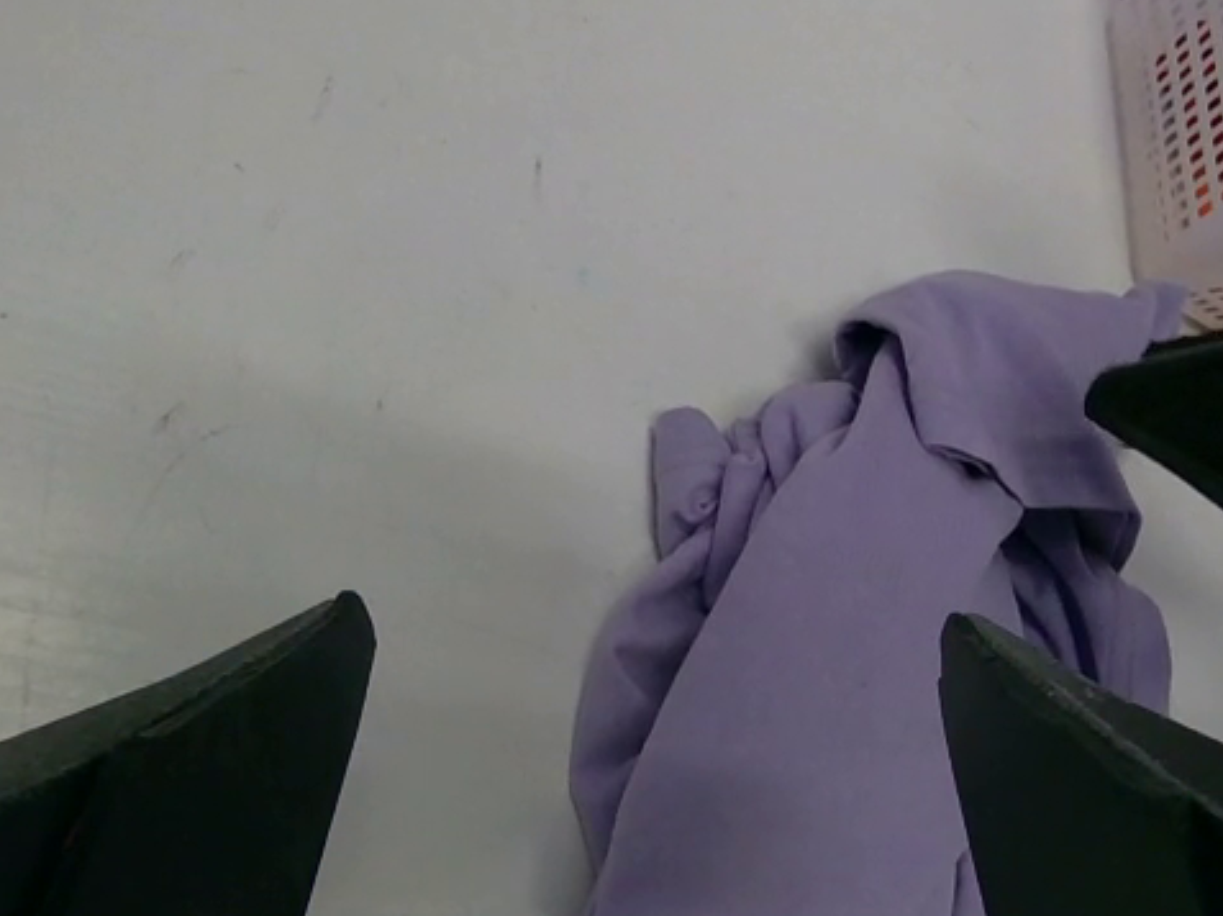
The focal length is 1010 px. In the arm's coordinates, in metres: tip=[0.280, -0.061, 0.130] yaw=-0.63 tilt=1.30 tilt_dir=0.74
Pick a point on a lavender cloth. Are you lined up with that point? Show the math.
Lavender cloth: at (783, 912)
Spot straight below the gripper: (374, 721)
Error right in the picture ≈ 0.086 m
Error up in the picture ≈ -0.043 m
Picture right, in the arm's axes = (cos(yaw), sin(yaw)) = (cos(-0.63), sin(-0.63)) = (0.808, -0.589)
Picture up, in the arm's axes = (-sin(yaw), cos(yaw)) = (0.589, 0.808)
Move = error right * picture right + error up * picture up = 0.086 * (0.808, -0.589) + (-0.043) * (0.589, 0.808) = (0.044, -0.085) m
New position = tip + move = (0.280, -0.061) + (0.044, -0.085) = (0.324, -0.146) m
Distance to move = sqrt(0.044^2 + (-0.085)^2) = 0.096 m
Lined up (within 0.02 m)? 0.096 >= 0.02, so no
